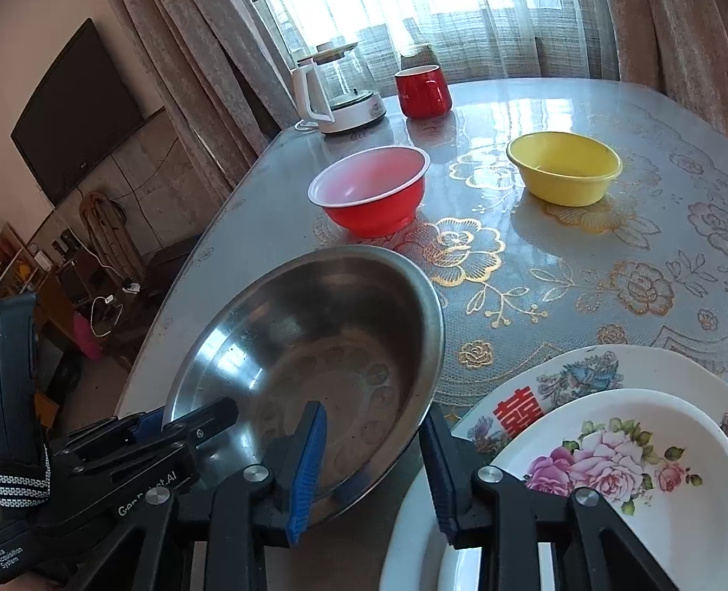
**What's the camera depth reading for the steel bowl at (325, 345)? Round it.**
Approximately 20 cm.

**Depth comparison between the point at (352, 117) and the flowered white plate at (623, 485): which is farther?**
The point at (352, 117) lies farther out.

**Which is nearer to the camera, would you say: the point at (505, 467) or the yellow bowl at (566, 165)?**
That's the point at (505, 467).

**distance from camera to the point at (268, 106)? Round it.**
About 87 cm.

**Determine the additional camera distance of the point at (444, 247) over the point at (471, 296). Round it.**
Just about 4 cm.

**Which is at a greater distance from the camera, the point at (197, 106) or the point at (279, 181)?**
The farther one is the point at (197, 106).

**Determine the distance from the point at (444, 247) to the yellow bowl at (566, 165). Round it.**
roughly 18 cm

